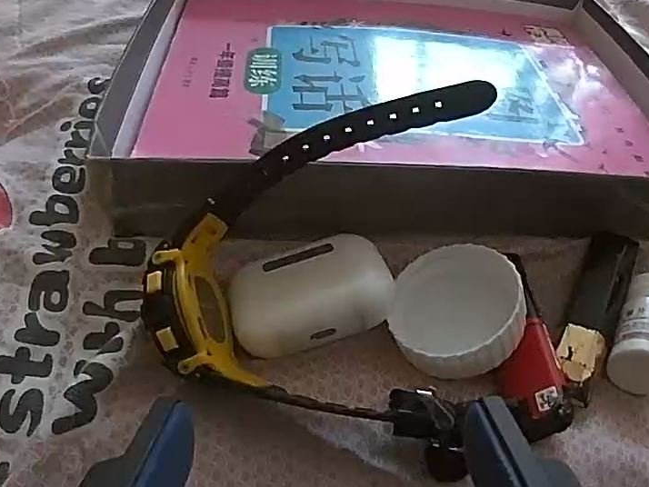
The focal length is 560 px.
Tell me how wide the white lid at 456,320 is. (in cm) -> 4.8 cm.
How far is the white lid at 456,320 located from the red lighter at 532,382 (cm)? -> 3.4 cm.
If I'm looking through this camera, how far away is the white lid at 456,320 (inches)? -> 7.5 in.
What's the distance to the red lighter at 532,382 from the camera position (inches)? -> 7.1 in.
